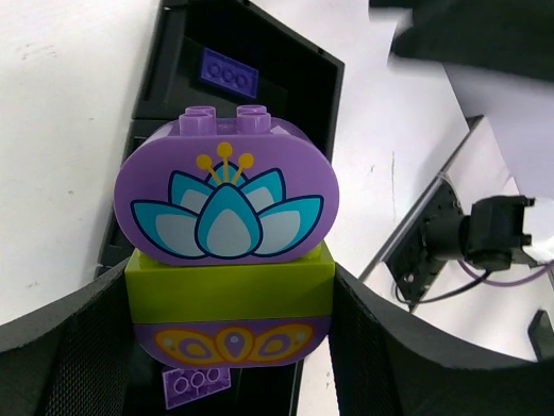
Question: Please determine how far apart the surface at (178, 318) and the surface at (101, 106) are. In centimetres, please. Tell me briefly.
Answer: ~27.7 centimeters

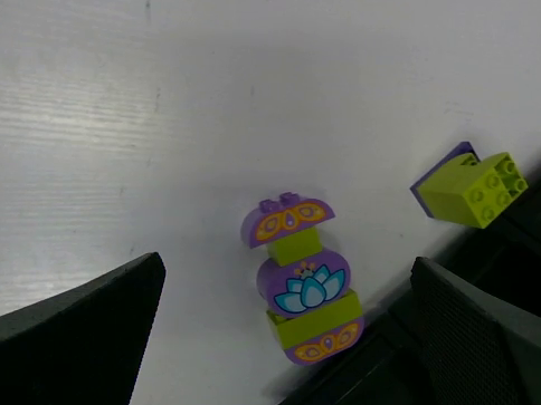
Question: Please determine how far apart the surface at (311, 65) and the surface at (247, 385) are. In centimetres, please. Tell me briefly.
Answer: ~24.6 centimeters

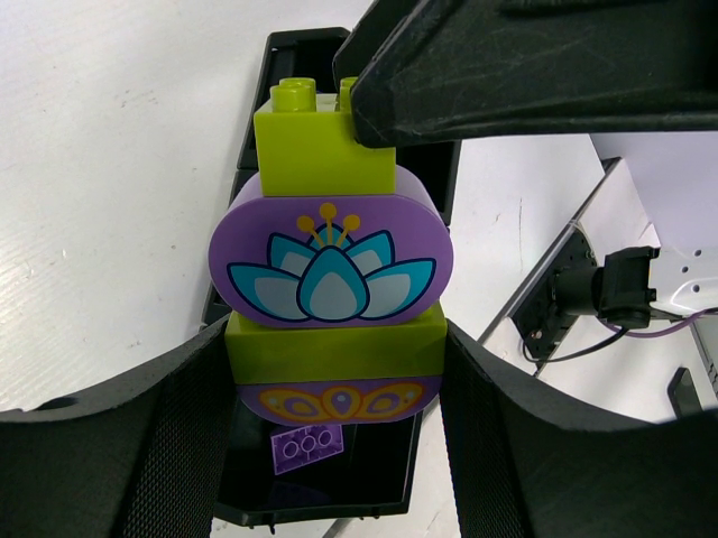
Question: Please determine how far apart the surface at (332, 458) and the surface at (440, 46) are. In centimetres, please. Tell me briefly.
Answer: ~37.4 centimeters

